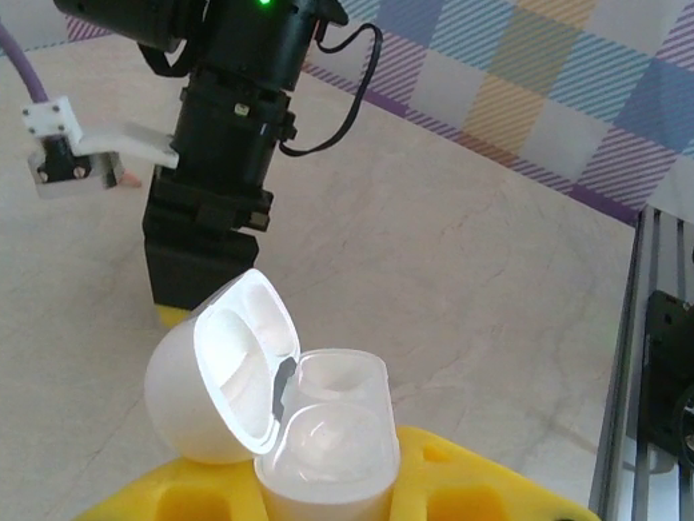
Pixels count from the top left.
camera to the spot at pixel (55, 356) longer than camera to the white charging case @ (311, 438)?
Yep.
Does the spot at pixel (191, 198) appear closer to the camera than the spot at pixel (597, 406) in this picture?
Yep.
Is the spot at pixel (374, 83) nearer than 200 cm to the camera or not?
Yep.
